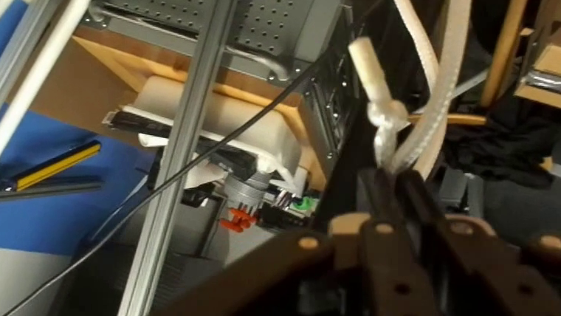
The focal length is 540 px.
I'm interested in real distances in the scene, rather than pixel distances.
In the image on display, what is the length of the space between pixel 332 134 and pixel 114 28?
631 millimetres

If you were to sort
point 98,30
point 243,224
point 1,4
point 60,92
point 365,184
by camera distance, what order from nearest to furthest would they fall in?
1. point 365,184
2. point 1,4
3. point 98,30
4. point 60,92
5. point 243,224

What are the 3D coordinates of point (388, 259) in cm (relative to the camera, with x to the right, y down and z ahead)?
(2.2, 2.1, 11.2)

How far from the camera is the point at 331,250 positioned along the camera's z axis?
123 mm

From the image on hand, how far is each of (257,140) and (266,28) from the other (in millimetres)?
220

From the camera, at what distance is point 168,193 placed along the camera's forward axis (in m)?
0.952

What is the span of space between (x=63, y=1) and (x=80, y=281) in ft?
5.145

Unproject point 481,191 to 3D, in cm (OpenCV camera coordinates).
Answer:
(60.7, 10.1, 162.6)

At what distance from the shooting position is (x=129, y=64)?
117.3 centimetres

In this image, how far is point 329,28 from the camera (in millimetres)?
1039

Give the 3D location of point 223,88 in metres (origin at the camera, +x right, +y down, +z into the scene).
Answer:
(-0.113, -0.137, 1.064)

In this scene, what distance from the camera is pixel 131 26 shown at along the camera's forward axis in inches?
42.47

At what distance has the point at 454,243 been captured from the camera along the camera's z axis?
0.398ft

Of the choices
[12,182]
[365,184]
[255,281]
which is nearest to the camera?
[255,281]

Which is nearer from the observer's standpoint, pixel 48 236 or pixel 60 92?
pixel 60 92

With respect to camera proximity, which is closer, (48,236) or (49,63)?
(49,63)

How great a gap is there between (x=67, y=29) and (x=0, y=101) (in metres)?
0.345

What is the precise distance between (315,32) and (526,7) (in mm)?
488

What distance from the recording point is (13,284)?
193.8cm

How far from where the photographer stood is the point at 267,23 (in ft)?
3.441

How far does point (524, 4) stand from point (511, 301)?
3.797 feet

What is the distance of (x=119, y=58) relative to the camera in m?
1.163

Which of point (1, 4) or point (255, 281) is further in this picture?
point (1, 4)
